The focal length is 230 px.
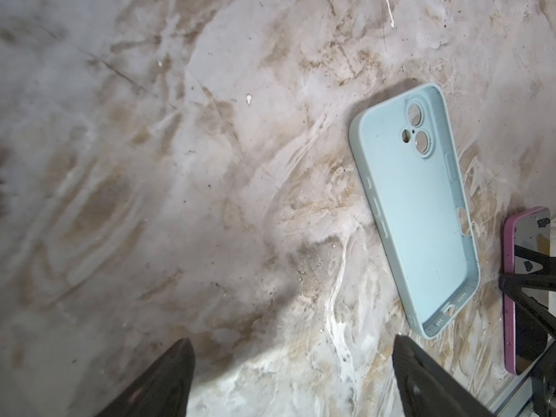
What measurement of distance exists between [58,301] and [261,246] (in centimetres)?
7.7

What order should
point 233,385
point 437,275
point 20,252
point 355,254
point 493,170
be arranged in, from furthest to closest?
point 493,170 > point 437,275 > point 355,254 > point 233,385 > point 20,252

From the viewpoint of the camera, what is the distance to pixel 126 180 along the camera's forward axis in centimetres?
9.6

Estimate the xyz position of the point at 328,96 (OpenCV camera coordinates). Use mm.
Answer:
(28, -57, 130)

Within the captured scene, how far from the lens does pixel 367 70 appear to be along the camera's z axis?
0.140 m

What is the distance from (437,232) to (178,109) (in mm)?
178

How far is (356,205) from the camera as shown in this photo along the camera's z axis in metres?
0.139

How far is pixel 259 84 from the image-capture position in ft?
0.379

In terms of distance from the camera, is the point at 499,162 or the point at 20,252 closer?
the point at 20,252

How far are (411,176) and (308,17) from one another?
10.6 cm

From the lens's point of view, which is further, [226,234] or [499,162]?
[499,162]

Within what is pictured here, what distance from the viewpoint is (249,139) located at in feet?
0.373

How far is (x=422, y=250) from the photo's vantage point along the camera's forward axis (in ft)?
0.519

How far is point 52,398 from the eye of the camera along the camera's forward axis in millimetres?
88

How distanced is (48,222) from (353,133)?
0.449ft

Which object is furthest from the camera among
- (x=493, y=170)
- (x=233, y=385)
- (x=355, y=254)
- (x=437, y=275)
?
(x=493, y=170)

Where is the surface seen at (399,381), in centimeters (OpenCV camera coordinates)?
(4.6, 6.1, 8.3)

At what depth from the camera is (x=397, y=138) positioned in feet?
0.477

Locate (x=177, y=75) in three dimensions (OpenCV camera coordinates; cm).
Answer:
(-4.1, -5.1, 10.3)

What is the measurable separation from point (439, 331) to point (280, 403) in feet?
0.389

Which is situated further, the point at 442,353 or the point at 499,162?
the point at 499,162

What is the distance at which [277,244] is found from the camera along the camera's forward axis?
0.119 m

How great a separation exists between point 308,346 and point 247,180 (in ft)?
0.296
